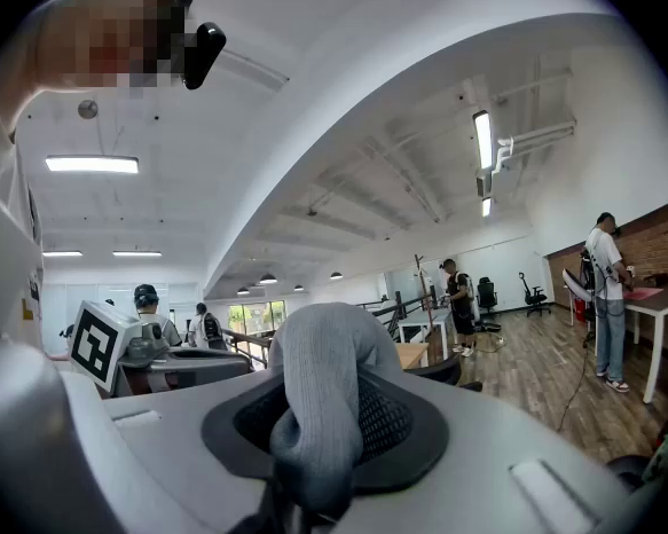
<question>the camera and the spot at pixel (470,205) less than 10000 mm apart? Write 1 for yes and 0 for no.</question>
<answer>1</answer>
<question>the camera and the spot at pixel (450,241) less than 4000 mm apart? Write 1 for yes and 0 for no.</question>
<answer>0</answer>
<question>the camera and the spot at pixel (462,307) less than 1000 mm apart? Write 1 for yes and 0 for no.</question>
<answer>0</answer>
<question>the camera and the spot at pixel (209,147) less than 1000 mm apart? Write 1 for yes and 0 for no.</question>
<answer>0</answer>
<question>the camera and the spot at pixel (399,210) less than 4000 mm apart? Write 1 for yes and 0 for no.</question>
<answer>0</answer>
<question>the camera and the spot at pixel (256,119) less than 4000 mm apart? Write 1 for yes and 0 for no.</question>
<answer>1</answer>
